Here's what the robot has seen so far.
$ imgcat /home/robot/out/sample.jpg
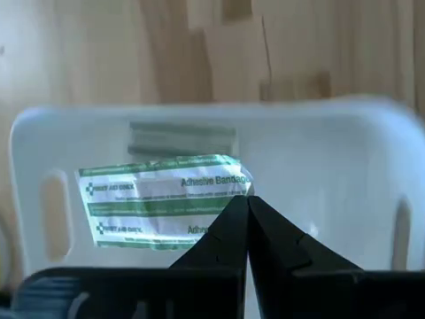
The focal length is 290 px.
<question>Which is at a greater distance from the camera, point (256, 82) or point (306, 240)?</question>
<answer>point (256, 82)</answer>
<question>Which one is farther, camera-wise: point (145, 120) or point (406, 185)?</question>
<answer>point (145, 120)</answer>
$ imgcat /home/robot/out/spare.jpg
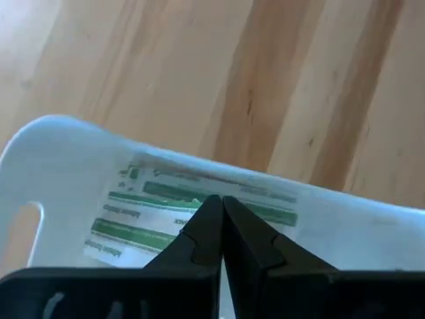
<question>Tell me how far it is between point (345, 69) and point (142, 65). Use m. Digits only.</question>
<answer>0.129</answer>
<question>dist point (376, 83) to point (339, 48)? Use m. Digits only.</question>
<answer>0.031</answer>
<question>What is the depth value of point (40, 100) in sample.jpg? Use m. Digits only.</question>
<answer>0.253</answer>
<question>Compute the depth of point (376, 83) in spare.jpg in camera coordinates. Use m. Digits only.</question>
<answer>0.176</answer>
